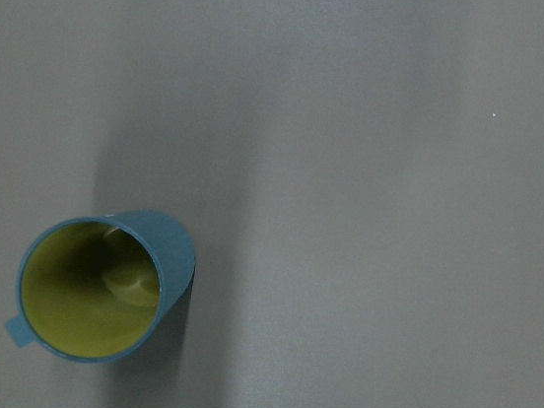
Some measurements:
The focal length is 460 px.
Compute the depth of the spot at pixel x=518, y=177 in camera coordinates. Measure in cm.
Answer: 33.5
In three-dimensional space, how far apart are the spot at pixel x=38, y=205 and the spot at pixel x=445, y=268 in cm?
Answer: 31.4
Find the depth of the spot at pixel x=38, y=205. Measure in cm.
Answer: 35.6
distance camera the spot at pixel x=63, y=75
Measure in cm.
Answer: 34.9
